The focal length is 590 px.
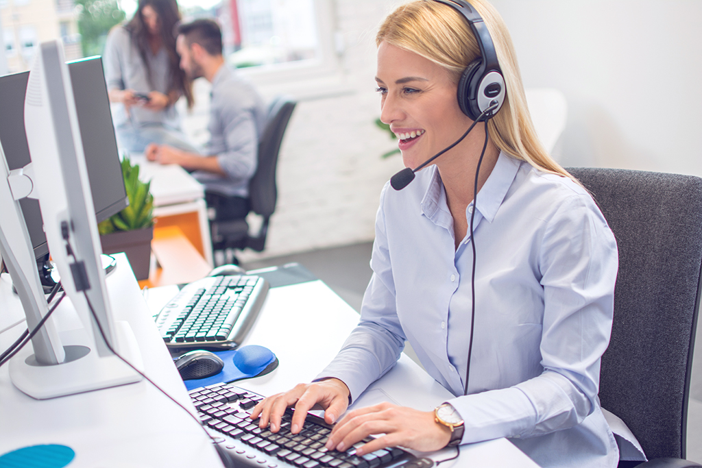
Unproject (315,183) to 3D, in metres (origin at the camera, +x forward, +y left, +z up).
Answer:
(3.71, 0.23, 0.32)

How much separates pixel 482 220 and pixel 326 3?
10.0ft

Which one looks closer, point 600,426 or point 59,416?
point 59,416

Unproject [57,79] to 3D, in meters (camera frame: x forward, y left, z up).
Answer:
(0.54, 0.27, 0.14)

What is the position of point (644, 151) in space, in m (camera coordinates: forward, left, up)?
(2.24, -1.12, 0.32)

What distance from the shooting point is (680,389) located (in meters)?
0.83

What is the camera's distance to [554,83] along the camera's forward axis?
2707 millimetres

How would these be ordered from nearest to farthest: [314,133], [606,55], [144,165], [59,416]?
[59,416] < [606,55] < [144,165] < [314,133]

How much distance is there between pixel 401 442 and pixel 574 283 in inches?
12.1

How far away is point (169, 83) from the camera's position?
3242mm

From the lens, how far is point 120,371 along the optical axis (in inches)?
27.4

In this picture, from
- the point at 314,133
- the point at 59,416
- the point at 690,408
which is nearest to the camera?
the point at 59,416

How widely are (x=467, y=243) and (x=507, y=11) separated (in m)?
2.42

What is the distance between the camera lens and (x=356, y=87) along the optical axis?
3.68 m

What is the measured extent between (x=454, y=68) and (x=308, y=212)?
290 centimetres

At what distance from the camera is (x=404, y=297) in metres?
0.95

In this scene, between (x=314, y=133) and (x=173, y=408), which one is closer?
(x=173, y=408)

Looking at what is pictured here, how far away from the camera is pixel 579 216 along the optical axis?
0.80m

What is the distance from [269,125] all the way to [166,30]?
3.37 feet

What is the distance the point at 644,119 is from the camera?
7.29 ft

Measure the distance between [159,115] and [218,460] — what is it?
2.98m

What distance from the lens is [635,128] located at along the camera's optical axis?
228 centimetres

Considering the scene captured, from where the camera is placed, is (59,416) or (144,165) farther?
(144,165)
